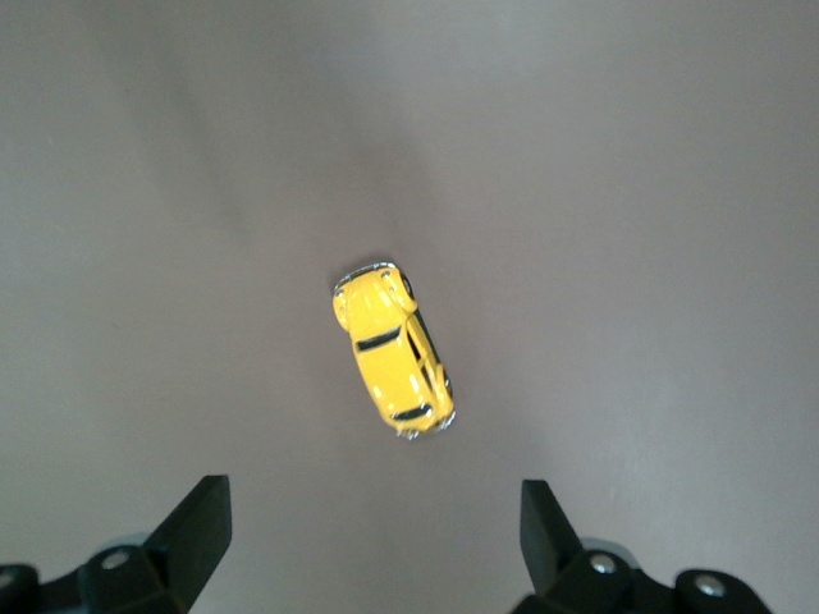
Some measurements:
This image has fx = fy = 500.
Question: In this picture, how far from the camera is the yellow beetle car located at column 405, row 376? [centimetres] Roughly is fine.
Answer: About 29cm

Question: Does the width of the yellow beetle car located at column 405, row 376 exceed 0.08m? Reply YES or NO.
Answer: NO

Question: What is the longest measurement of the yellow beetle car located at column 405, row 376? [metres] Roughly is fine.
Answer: About 0.11m

